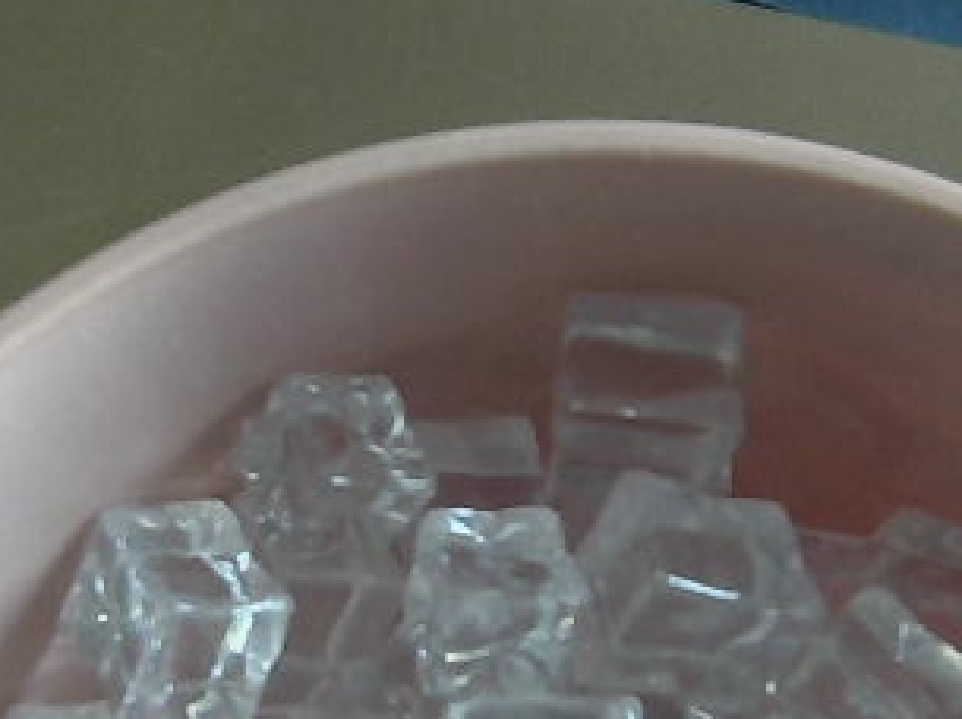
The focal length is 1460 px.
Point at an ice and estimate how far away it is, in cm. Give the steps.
Position in the image: (171, 610)
Edges: (64, 614), (288, 614)
Size in the image = 288 - 64 = 224 px
Real size ≈ 3.1 cm
Depth = focal length · real size / size in the image = 1460 · 3.1 / 224 = 20.2 cm
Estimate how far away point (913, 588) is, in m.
0.189
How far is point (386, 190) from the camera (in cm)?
15.1
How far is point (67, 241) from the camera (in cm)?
25.0
